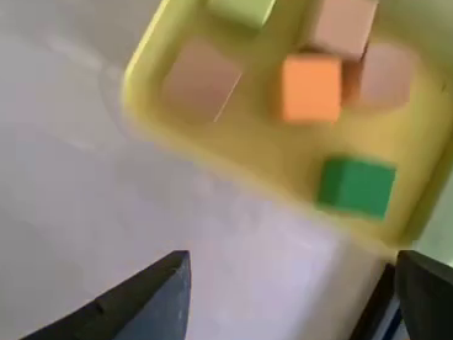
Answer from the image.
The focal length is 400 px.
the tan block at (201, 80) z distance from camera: 19.0 cm
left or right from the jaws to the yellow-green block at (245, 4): Left
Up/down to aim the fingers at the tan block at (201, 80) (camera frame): Up
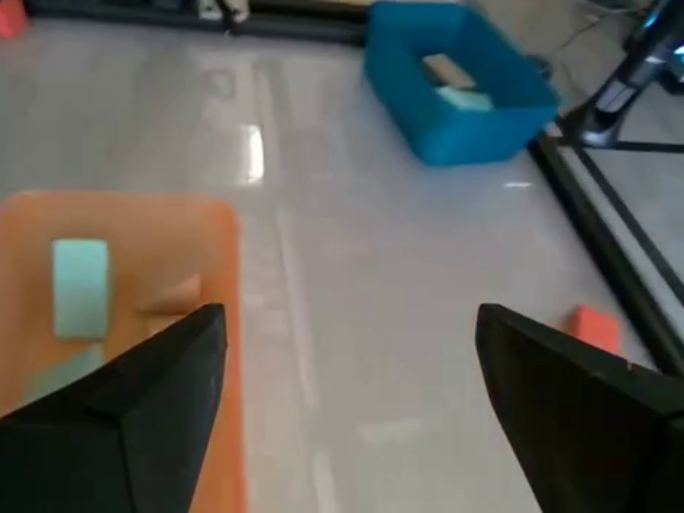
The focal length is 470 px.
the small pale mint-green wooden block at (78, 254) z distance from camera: 27.1 cm
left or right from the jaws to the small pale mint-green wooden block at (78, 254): Left
